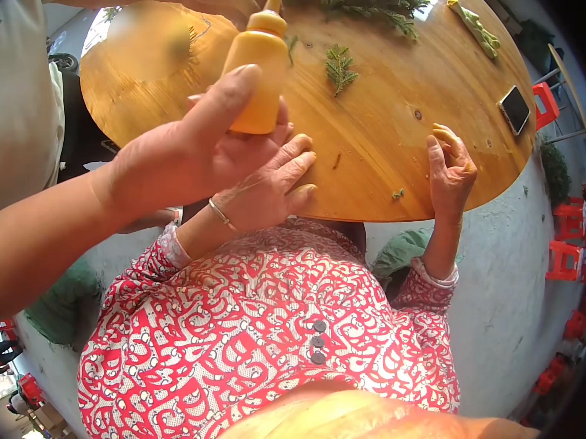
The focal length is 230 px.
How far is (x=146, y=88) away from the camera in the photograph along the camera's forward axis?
0.28 meters

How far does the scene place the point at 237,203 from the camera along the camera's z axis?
24.2cm

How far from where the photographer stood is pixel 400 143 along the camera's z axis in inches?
10.91

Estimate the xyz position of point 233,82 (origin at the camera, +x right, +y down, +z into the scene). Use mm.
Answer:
(-36, -89, 122)

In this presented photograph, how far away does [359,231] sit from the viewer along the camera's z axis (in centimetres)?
51.7

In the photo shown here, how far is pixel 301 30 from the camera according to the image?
0.27m

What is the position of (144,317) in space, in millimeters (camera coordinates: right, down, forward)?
(-126, 87, 151)

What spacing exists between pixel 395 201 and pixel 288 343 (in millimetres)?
217

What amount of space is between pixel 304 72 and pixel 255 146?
0.18 metres

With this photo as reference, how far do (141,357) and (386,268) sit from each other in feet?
2.30

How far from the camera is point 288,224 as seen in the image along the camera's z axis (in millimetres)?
507

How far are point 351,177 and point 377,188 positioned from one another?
3.8cm

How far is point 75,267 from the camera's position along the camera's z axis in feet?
2.86

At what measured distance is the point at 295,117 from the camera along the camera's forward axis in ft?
0.91

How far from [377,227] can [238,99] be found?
3.444ft

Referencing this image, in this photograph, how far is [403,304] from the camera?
0.34 meters

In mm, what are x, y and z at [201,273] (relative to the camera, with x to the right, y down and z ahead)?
(-100, 59, 228)
